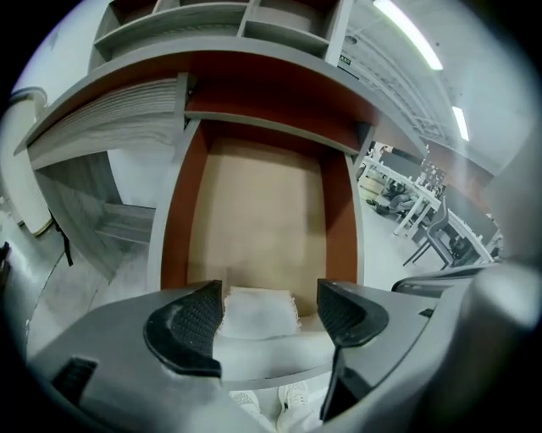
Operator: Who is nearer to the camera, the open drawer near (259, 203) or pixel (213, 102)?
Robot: pixel (213, 102)
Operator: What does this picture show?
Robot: A gripper's two dark fingers reach toward a pale cloth at an open drawer with reddish-brown sides, in a brightly lit room with tables and chairs in the background.
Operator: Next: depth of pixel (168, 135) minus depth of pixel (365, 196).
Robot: about -206.3 cm
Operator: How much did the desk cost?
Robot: Can't tell from the photo.
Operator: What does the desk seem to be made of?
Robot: It seems to be made of wood or wood-look board.
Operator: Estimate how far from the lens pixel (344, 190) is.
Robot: about 14.1 cm
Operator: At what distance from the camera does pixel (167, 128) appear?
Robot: about 9.4 cm
